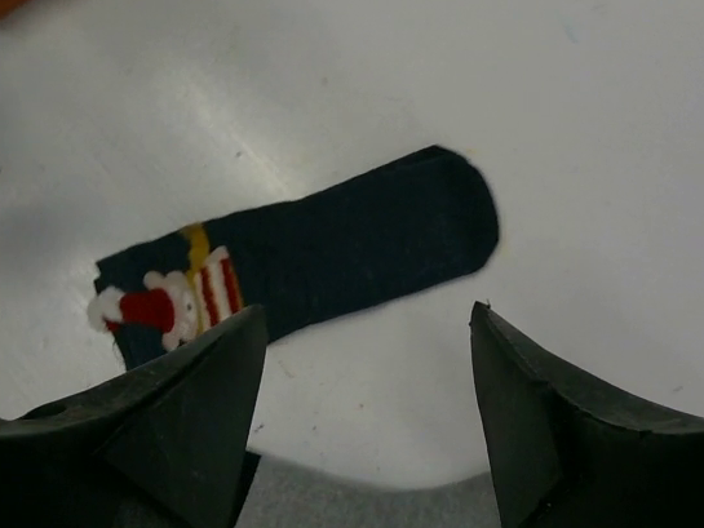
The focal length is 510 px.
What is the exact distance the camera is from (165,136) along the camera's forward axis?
1.099 feet

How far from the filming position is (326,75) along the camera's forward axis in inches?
13.63

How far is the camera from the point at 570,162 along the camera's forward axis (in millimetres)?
349

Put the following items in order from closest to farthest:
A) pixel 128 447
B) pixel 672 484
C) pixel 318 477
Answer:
pixel 672 484, pixel 128 447, pixel 318 477

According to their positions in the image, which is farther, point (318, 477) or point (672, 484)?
point (318, 477)

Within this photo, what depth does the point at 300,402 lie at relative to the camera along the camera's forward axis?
1.049 feet

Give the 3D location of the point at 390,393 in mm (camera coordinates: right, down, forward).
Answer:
(25, 82, 323)

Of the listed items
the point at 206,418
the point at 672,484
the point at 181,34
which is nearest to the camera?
the point at 672,484

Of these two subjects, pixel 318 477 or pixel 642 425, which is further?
pixel 318 477

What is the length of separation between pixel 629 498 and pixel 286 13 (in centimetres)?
36.5

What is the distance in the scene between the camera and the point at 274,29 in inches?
13.71

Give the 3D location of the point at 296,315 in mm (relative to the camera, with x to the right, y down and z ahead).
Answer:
(-34, 32, 315)

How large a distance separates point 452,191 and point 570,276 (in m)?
0.102

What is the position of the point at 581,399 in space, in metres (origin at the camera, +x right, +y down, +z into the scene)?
(0.036, 0.022, 0.078)

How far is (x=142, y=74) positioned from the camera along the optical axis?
339mm

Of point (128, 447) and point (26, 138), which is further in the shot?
point (26, 138)

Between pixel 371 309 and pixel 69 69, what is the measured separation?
25.1 cm

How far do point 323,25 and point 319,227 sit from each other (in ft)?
0.480

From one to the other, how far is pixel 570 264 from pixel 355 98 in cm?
18.6

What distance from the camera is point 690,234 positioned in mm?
348

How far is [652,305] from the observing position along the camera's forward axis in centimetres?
34.0

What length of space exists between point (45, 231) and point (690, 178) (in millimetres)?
440

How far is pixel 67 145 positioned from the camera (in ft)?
1.085
